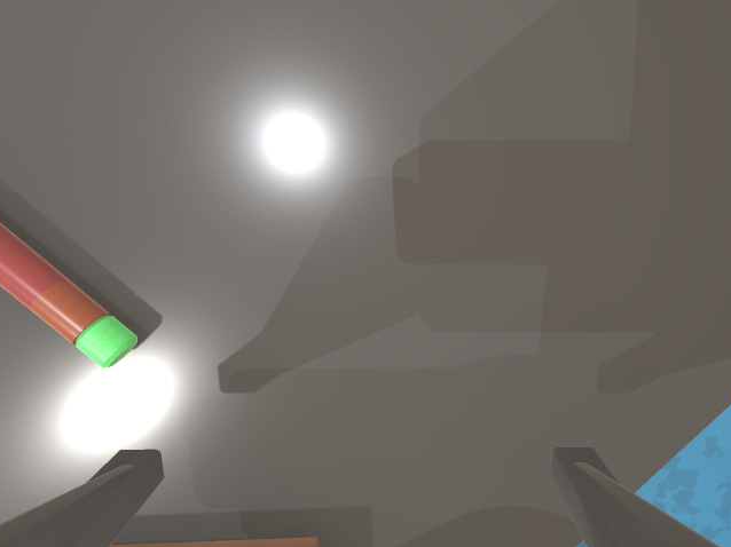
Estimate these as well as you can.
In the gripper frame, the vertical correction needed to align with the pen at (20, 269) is 4.2 cm up.
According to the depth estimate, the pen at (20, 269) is 10.2 cm from the camera.
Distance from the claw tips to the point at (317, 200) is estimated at 6.1 cm.
